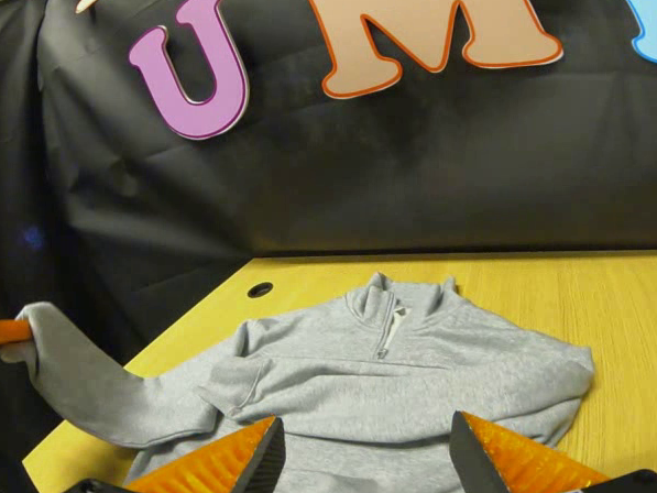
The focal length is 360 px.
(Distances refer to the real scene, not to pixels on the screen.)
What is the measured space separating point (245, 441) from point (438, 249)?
1.794 feet

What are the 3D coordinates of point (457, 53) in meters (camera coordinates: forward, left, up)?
(0.414, -0.175, 0.322)

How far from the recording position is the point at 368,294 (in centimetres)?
52.0

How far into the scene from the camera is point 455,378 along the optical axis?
309 mm

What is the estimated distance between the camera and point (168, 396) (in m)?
0.423

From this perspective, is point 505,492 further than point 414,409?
No

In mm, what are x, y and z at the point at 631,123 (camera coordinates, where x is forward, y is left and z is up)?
(335, -422, 216)

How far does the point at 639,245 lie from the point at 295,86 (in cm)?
64.5

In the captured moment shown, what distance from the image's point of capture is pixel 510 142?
0.451m

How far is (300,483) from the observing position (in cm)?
24.2

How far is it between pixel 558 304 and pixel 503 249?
178mm

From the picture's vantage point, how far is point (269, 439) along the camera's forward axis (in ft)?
0.389

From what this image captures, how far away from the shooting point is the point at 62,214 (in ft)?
2.813

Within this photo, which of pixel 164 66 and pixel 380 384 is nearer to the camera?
pixel 380 384

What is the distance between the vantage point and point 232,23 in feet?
1.574

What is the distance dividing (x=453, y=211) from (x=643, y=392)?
416 mm

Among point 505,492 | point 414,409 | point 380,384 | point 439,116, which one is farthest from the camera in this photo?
point 439,116

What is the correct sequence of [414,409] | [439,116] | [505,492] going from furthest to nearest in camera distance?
[439,116] > [414,409] > [505,492]

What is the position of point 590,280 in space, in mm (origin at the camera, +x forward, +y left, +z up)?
(406, -376, -47)

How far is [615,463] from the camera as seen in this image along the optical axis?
16.4 cm

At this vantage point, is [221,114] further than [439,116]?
Yes

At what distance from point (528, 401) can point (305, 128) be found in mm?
544

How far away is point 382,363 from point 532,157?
0.391 meters
